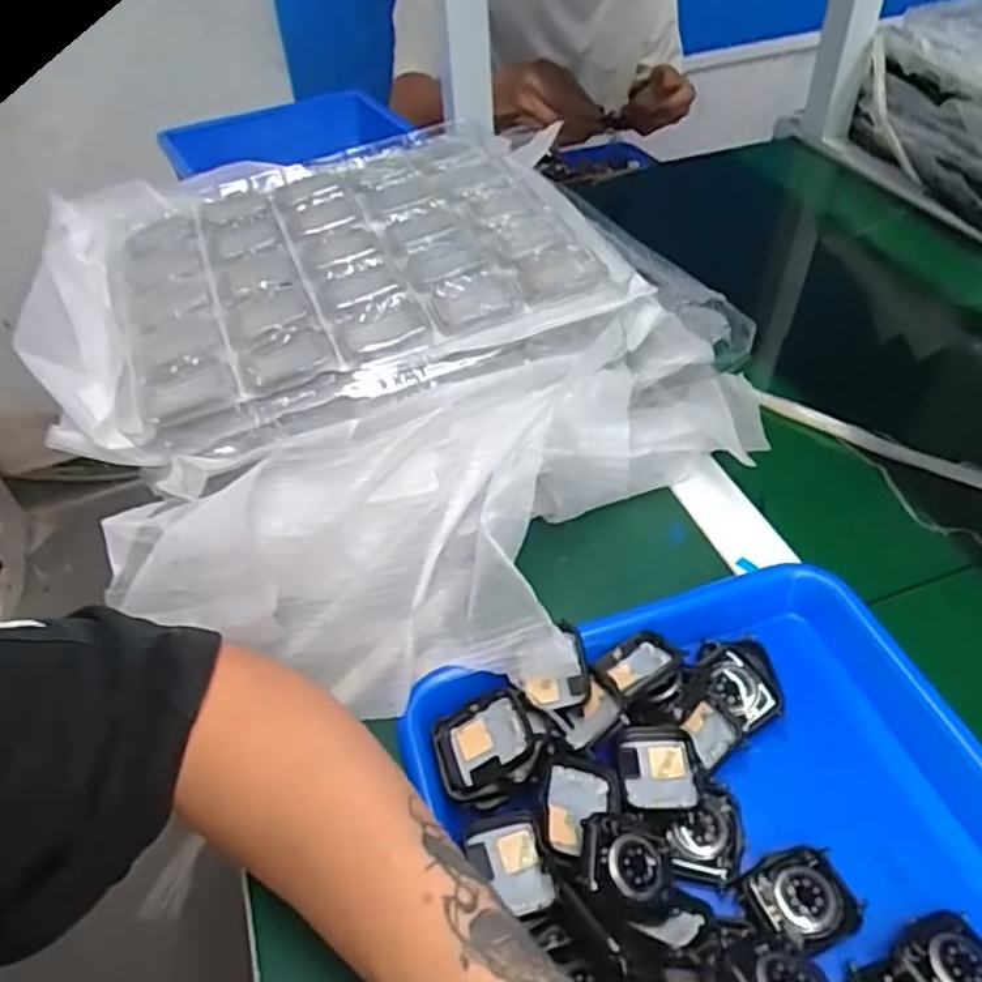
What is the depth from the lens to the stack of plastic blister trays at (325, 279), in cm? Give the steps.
Edges: (31, 365), (581, 216)
True size across the view ≈ 39.2 cm
Size in the image = √((581 − 31)² + (365 − 216)²) = 570 px
Focal length ≈ 750 px
Distance from the camera = focal length × true size / size in the image = 750 × 39.2 / 570 = 51.6 cm
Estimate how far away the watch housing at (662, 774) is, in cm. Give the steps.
Edges: (658, 727), (658, 811)
True size across the view ≈ 3.9 cm
Size in the image = 811 − 727 = 84 px
Distance from the camera = focal length × true size / size in the image = 750 × 3.9 / 84 = 34.8 cm
